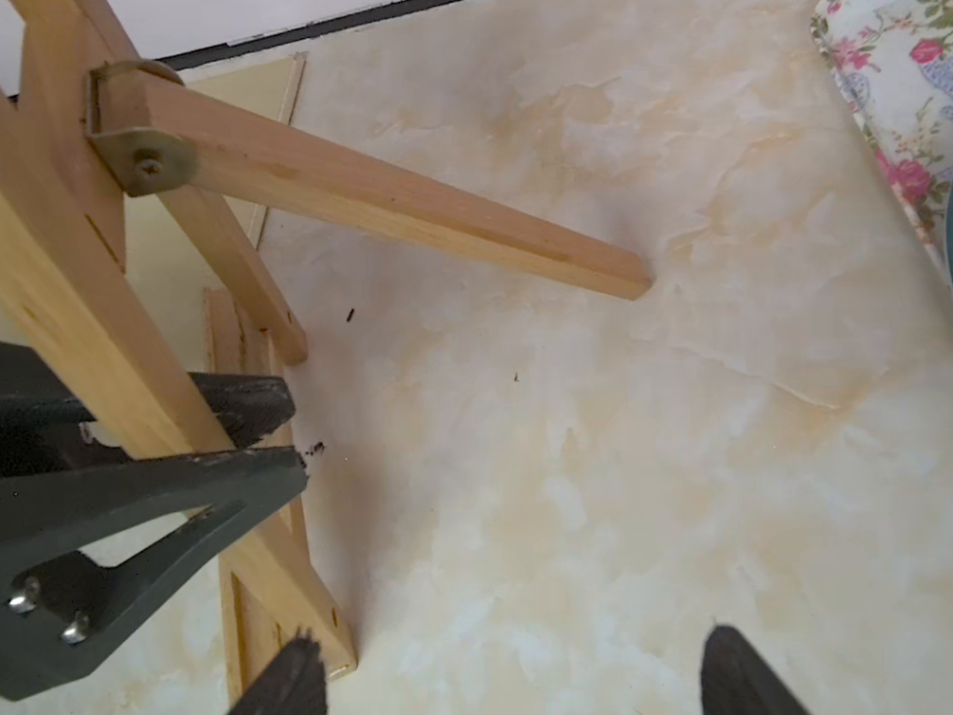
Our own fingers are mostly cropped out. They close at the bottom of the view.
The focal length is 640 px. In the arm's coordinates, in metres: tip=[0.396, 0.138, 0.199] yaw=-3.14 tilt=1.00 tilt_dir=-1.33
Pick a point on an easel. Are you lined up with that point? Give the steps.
Easel: pixel (19, 177)
Where the gripper would land, going straight down: (681, 678)
Gap right in the picture ≈ -0.077 m
Gap up in the picture ≈ 0.071 m
Picture right, in the arm's axes = (cos(yaw), sin(yaw)) = (cos(-3.14), sin(-3.14)) = (-1.000, -0.002)
Picture up, in the arm's axes = (-sin(yaw), cos(yaw)) = (0.002, -1.000)
Move = gap right · picture right + gap up · picture up = -0.077 · (-1.000, -0.002) + 0.071 · (0.002, -1.000) = (0.077, -0.071) m
Target = tip + move = (0.396, 0.138) + (0.077, -0.071) = (0.473, 0.067) m
Length of the move = √(0.077² + (-0.071)²) = 0.105 m
Lined up (within 0.02 m)? 0.105 ≥ 0.02, so no
